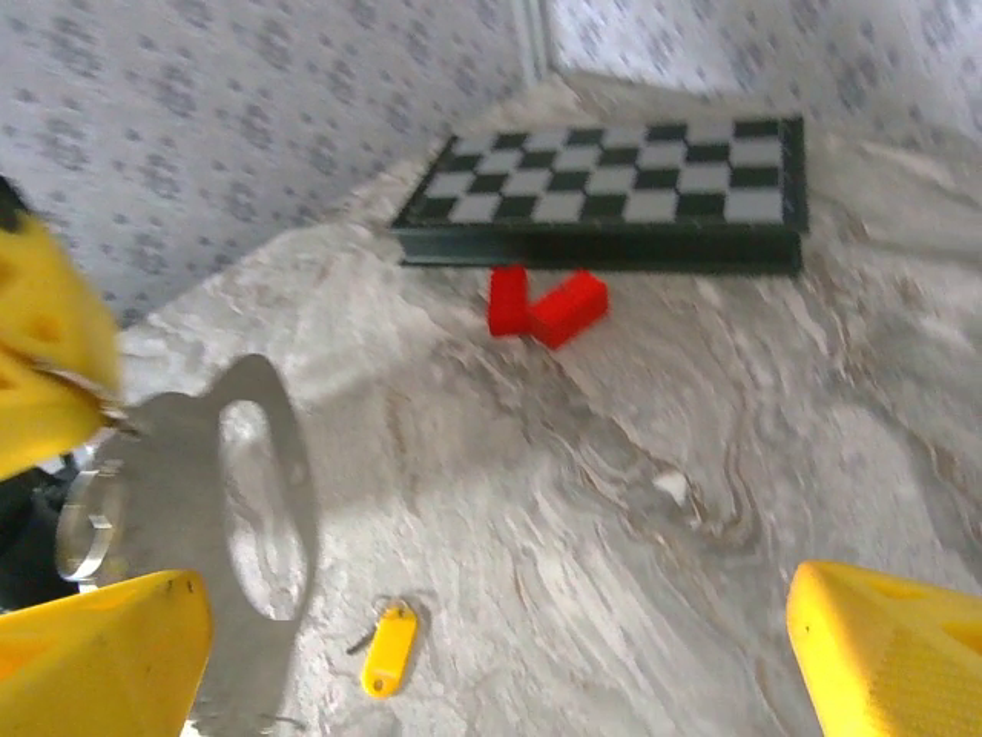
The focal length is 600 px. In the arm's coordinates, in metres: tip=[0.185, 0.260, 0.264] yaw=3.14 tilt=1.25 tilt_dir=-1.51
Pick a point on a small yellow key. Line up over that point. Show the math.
Small yellow key: at (390, 648)
Spot straight below the gripper: below the picture
Error right in the picture ~ -0.113 m
Error up in the picture ~ 0.091 m
Picture right, in the arm's axes = (cos(yaw), sin(yaw)) = (cos(3.14), sin(3.14)) = (-1.000, 0.002)
Picture up, in the arm's axes = (-sin(yaw), cos(yaw)) = (-0.002, -1.000)
Move = error right * picture right + error up * picture up = -0.113 * (-1.000, 0.002) + 0.091 * (-0.002, -1.000) = (0.113, -0.091) m
Goal = tip + move = (0.185, 0.260) + (0.113, -0.091) = (0.298, 0.169) m
Distance to move = sqrt(0.113**2 + (-0.091)**2) = 0.145 m
Lined up before moving (within 0.02 m)? 0.145 >= 0.02, so no
